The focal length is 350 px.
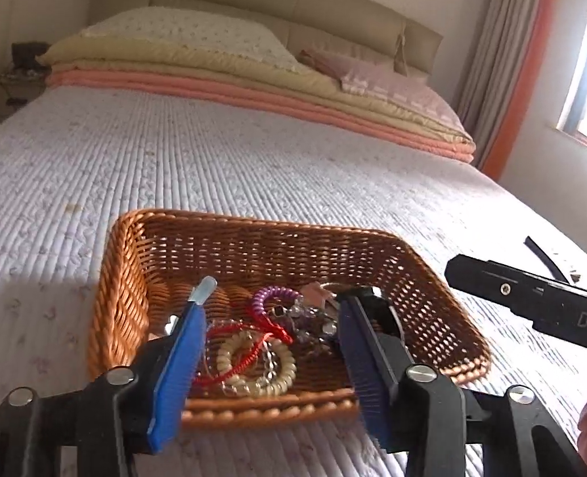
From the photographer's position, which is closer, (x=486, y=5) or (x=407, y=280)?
(x=407, y=280)

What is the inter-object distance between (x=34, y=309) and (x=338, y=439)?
250mm

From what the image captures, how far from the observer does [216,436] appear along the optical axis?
7.63 inches

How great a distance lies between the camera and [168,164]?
1.673 ft

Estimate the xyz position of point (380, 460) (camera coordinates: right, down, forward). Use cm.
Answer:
(6.3, 15.8, 20.6)

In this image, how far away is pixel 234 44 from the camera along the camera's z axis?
0.97 metres

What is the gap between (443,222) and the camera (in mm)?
663

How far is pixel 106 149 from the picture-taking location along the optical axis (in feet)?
1.61

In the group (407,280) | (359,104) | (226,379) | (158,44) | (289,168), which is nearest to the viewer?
(226,379)

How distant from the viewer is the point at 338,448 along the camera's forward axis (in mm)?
209

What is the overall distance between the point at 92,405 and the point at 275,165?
60.5 cm

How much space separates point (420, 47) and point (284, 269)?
6.302 ft

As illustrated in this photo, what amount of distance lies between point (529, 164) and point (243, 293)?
6.951 ft

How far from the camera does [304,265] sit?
33.4cm

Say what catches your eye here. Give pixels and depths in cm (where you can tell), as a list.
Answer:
- brown wicker basket (250,246): 31.0 cm
- pale blue hair clip (205,286): 26.5 cm
- quilted white bedspread (137,163): 48.2 cm
- purple coil band (272,292)
- black strap (548,257): 66.6 cm
- cream bead bracelet (256,366)

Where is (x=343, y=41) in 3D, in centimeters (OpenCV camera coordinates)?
(26.8, -99.2, 155.7)

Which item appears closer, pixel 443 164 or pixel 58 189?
pixel 58 189

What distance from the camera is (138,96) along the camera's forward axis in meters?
0.84
